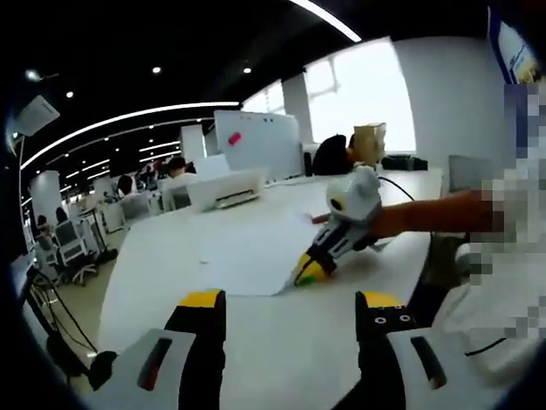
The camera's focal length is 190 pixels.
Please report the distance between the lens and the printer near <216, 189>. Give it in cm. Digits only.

89.4

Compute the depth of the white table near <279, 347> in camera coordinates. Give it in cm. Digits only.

16.1

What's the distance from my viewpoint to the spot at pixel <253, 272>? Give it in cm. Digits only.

32.4

